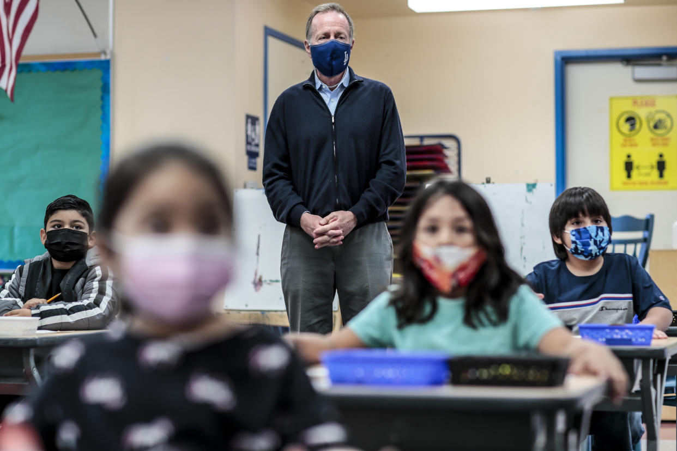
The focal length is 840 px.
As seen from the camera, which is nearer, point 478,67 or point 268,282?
point 268,282

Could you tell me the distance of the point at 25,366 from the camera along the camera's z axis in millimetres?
2668

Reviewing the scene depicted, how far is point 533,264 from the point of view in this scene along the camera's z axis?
489 cm

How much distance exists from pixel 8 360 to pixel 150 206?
1854 millimetres

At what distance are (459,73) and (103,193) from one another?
6.21m

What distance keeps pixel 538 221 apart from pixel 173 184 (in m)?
4.05

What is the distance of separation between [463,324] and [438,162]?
4.48 m

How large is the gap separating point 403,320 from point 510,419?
20.4 inches

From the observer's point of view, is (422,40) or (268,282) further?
(422,40)

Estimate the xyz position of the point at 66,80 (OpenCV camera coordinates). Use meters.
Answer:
(-1.84, -0.98, 5.67)

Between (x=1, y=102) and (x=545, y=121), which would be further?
(x=545, y=121)

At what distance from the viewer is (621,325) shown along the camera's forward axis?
2160mm

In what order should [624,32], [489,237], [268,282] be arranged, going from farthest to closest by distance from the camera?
[624,32] > [268,282] > [489,237]

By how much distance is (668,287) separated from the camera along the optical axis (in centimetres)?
459

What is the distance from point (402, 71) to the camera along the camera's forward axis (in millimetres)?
7203

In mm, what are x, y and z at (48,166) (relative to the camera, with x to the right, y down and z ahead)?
(-1962, -400, 5664)

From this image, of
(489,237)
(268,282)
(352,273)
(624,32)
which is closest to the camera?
(489,237)

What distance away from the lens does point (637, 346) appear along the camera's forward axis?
2.12 meters

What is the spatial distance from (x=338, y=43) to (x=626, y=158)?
4.42 meters

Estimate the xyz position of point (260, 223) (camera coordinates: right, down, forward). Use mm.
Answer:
(-512, -16, 5488)

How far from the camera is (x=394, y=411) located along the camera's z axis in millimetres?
1321

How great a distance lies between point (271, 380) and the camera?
1122mm

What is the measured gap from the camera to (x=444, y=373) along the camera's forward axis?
1.35 meters
